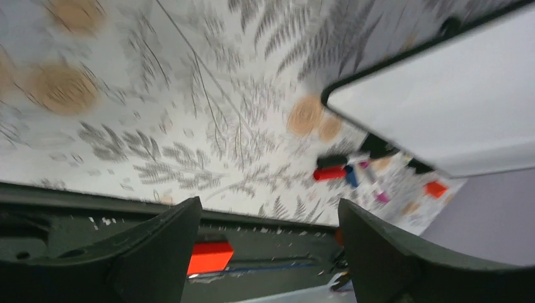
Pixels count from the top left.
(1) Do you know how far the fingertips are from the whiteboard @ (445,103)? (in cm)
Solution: Approx. 17.2 centimeters.
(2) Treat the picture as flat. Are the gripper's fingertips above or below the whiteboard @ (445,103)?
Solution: Below.
